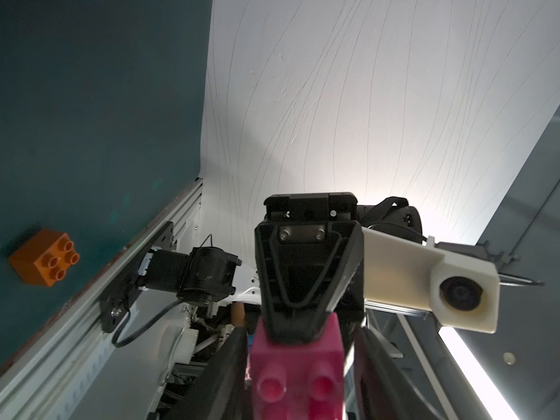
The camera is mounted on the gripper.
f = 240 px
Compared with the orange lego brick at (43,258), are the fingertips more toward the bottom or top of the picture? bottom
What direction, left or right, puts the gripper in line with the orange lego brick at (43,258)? left
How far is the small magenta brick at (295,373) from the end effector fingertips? approx. 1.5 cm
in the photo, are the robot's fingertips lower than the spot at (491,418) no
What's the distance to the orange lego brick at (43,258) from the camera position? approx. 18.9 cm
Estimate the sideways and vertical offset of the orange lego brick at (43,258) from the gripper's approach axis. left: 21.0 cm / down: 3.5 cm
